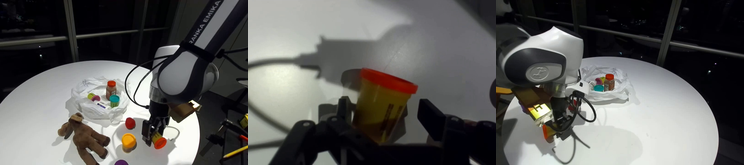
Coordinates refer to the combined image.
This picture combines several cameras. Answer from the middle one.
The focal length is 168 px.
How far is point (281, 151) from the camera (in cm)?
8.8
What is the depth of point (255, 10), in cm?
15.3
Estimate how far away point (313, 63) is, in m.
0.166
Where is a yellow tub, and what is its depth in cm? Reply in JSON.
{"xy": [381, 100], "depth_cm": 13.0}
